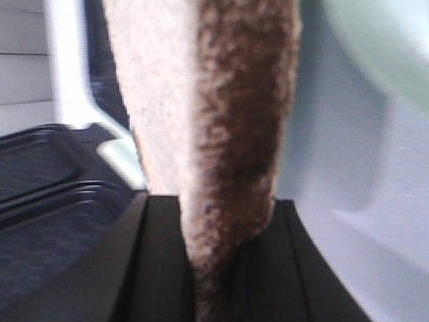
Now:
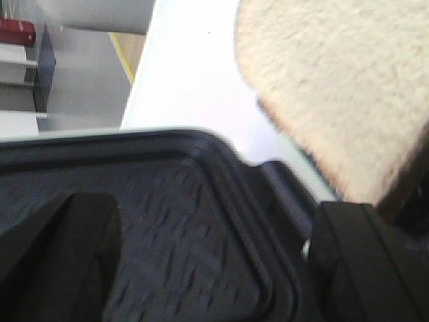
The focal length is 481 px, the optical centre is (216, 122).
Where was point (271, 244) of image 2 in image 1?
[85, 155]
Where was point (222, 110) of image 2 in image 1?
hidden
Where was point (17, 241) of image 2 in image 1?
on the gripper
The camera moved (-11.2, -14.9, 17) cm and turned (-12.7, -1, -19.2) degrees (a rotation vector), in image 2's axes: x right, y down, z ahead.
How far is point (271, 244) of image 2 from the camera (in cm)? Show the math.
In image 1: (85, 155)
Lens distortion: small
With the camera's turn undone = (85, 155) rotated by (12.7, 1, 19.2) degrees = (106, 5)
Parallax in y = 5 - 244 = -239 px
Pixels from centre = 5 - 122 = -117 px
Depth = (focal length * move down - pixels from centre * move ahead) / parallax = (481 * (-14.9) - (-117) * 17) / (-239) = (-7166.9 - (-1989)) / (-239) = -5177.9 / (-239) = 21.7 cm
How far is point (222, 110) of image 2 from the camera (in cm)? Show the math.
In image 1: hidden, so can't triangulate
Depth: about 42.7 cm
